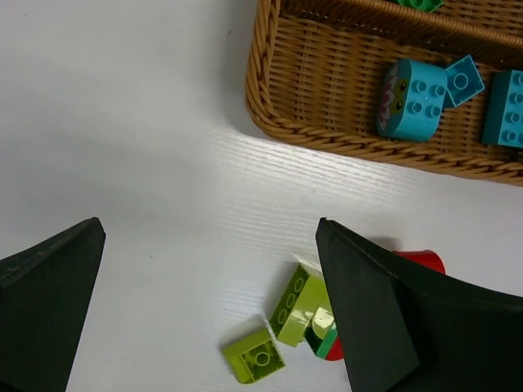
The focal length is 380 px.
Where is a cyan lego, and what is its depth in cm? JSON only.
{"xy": [409, 114], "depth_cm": 28.7}
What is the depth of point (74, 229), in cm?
13.1
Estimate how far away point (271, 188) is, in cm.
32.9
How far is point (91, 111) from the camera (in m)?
0.304
